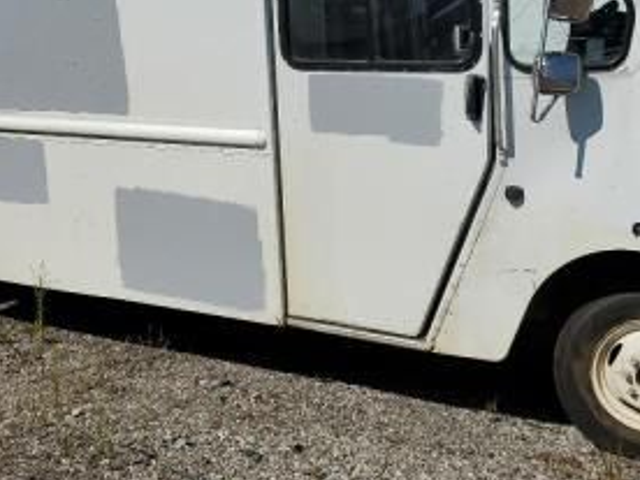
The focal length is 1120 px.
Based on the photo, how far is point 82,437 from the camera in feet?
16.2

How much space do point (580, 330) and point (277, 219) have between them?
142cm

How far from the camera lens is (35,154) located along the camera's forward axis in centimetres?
582

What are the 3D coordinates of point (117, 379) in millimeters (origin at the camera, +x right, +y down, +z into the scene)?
(-1033, 706, 5704)

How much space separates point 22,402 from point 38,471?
2.85 feet

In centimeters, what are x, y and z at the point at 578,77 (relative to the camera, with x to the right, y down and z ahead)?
(100, -63, 440)

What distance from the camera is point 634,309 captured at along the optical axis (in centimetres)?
468

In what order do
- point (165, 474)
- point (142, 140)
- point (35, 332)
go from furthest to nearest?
point (35, 332)
point (142, 140)
point (165, 474)

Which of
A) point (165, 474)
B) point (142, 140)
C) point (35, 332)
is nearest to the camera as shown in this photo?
point (165, 474)

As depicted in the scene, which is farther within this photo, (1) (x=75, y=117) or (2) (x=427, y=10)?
(1) (x=75, y=117)

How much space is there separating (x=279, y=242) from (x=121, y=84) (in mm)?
1134

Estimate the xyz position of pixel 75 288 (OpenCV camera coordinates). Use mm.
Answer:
(-1309, 260, 5953)

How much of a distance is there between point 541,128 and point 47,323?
347cm

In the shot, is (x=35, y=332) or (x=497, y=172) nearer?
(x=497, y=172)

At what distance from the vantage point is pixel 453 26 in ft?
15.4

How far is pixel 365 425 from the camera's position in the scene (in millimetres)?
5177

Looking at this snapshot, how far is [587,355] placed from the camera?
4781 millimetres

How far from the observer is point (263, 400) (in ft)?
17.9

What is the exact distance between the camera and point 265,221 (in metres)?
5.22

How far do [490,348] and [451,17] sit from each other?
1417 millimetres

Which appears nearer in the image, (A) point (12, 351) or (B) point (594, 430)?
(B) point (594, 430)

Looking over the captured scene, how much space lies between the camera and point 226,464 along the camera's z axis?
185 inches

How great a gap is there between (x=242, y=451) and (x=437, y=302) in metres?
1.05
